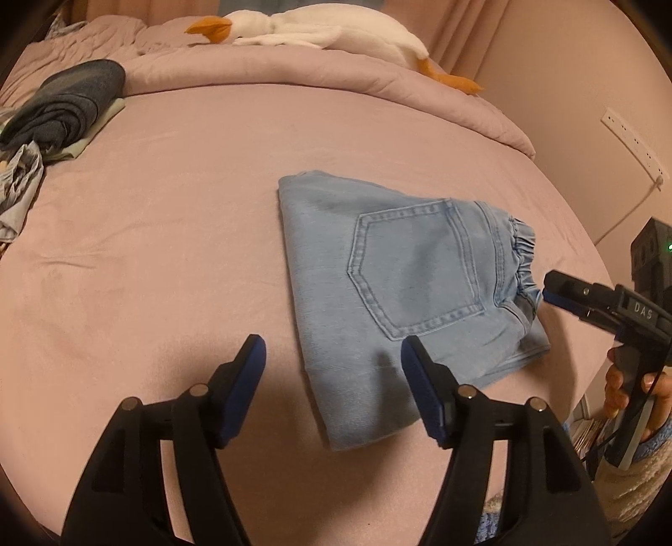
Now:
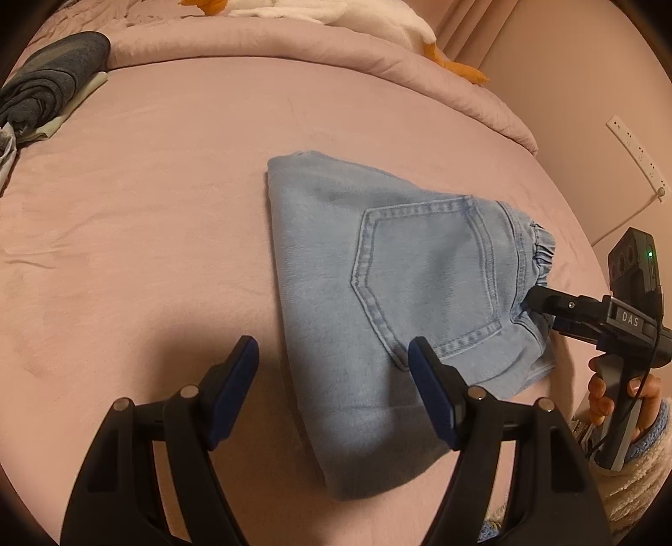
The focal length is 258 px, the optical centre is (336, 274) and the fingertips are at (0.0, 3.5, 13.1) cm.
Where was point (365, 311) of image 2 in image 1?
[359, 293]
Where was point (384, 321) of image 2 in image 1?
[375, 301]
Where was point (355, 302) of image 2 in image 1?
[351, 286]
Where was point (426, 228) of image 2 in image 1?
[411, 227]
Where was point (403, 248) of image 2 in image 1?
[392, 244]
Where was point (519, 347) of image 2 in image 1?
[501, 326]
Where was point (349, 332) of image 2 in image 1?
[345, 308]
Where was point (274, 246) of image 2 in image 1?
[286, 247]
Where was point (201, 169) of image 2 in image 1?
[221, 188]
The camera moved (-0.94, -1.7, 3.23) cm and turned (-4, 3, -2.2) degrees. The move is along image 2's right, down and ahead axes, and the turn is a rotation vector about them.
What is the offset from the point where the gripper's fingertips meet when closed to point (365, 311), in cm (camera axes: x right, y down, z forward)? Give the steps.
Match in image 1: (359, 293)
Lens distortion: small
With the camera's turn undone = (359, 293) rotated by (4, -3, 2.2) degrees = (345, 276)
Shift in y = 276 - 311 = -35 px
Pixels from centre = 276 - 274 = 2 px
Depth = (focal length * move down - pixels from centre * move ahead) / shift = (258 * (-1.7) - 2 * 3.23) / (-35) = (-438.6 - 6.46) / (-35) = -445.06 / (-35) = 12.7 cm
Right of the camera = (x - centre x) * depth / focal length = (365 - 336) * 12.7 / 258 = 1.4 cm
Down from the camera = (y - centre y) * depth / focal length = (311 - 274) * 12.7 / 258 = 1.8 cm
Offset = (right, down, depth) - fingertips = (1.4, 1.8, 12.7) - (0.0, 3.5, 13.1) = (1.4, -1.7, -0.4) cm
Would closing now pinch that exact spot? maybe
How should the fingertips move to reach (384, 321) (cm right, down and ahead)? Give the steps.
Match in image 1: (375, 301)
Lens distortion: small
With the camera's turn undone = (375, 301) rotated by (4, -3, 2.2) degrees = (360, 284)
Shift in y = 284 - 321 = -37 px
Pixels from centre = 284 - 274 = 10 px
Depth = (focal length * move down - pixels from centre * move ahead) / shift = (258 * (-1.7) - 10 * 3.23) / (-37) = (-438.6 - 32.3) / (-37) = -470.9 / (-37) = 12.7 cm
Right of the camera = (x - centre x) * depth / focal length = (384 - 336) * 12.7 / 258 = 2.4 cm
Down from the camera = (y - centre y) * depth / focal length = (321 - 274) * 12.7 / 258 = 2.3 cm
Offset = (right, down, depth) - fingertips = (2.4, 2.3, 12.7) - (0.0, 3.5, 13.1) = (2.4, -1.2, -0.4) cm
Would closing now pinch that exact spot? maybe
